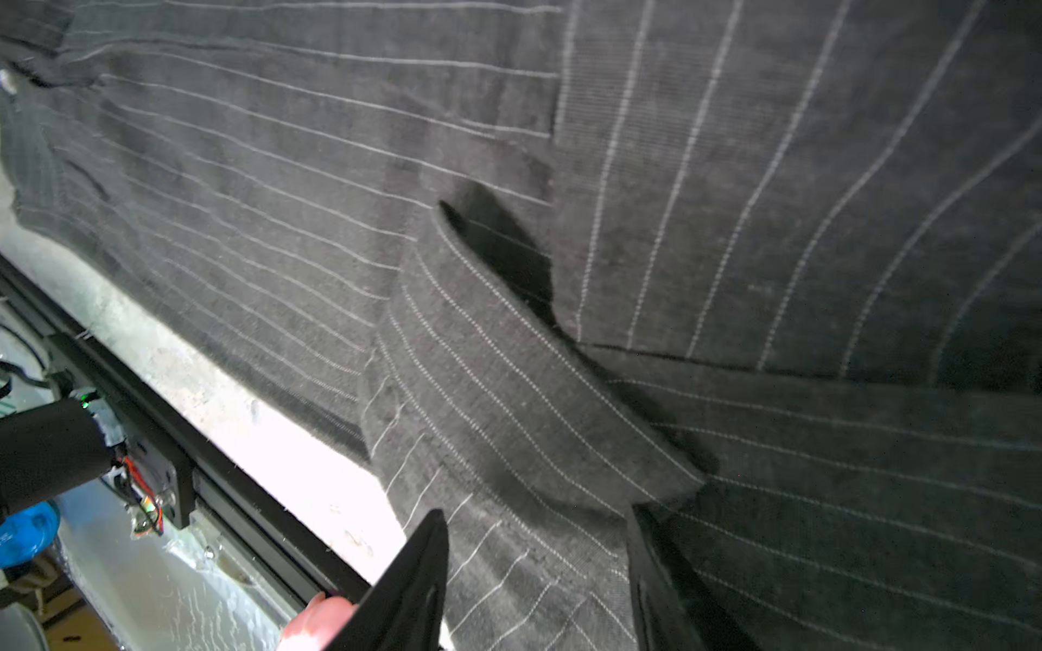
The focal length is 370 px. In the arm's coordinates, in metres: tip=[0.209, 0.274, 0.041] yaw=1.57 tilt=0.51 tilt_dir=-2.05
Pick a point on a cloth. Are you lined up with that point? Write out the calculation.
Cloth: pixel (602, 256)
Going straight down, the gripper lands at: (544, 506)
Error right in the picture ≈ 0.014 m
Error up in the picture ≈ 0.065 m
Picture right, in the arm's axes = (cos(yaw), sin(yaw)) = (cos(1.57), sin(1.57)) = (0.001, 1.000)
Picture up, in the arm's axes = (-sin(yaw), cos(yaw)) = (-1.000, 0.001)
Move = error right × picture right + error up × picture up = 0.014 × (0.001, 1.000) + 0.065 × (-1.000, 0.001) = (-0.065, 0.014) m
Target = tip + move = (0.209, 0.274) + (-0.065, 0.014) = (0.144, 0.288) m
Length of the move = √((-0.065)² + 0.014²) = 0.066 m
Lined up (within 0.02 m)? 0.066 ≥ 0.02, so no
